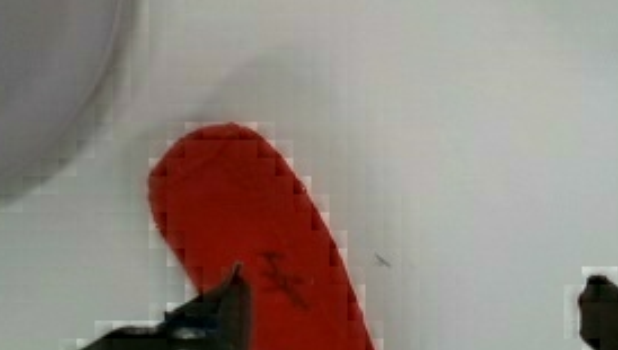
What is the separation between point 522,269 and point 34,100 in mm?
238

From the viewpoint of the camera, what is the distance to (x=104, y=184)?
1.062 ft

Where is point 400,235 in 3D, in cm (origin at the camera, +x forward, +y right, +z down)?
(32.6, 4.2, 2.8)

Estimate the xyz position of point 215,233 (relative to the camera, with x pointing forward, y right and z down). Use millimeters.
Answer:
(302, -41, 26)

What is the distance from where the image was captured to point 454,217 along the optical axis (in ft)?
1.068

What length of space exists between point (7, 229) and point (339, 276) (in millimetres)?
156

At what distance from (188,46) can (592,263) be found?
0.213 meters

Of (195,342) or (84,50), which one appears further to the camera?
(84,50)

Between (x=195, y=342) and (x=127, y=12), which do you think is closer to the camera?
(x=195, y=342)

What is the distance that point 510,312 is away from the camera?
325 millimetres

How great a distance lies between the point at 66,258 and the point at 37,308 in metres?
0.027

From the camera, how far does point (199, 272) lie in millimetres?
303

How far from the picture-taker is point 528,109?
0.328m

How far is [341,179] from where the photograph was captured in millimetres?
326

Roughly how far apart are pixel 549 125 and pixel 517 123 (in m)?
0.014

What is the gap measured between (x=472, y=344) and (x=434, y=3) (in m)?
0.159

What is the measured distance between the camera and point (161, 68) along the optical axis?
1.072ft

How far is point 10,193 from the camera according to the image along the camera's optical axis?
1.052 feet

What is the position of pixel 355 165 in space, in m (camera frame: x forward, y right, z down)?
(0.326, 0.022, -0.004)

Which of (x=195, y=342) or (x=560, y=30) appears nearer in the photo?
(x=195, y=342)

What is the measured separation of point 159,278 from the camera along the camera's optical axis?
32.4cm
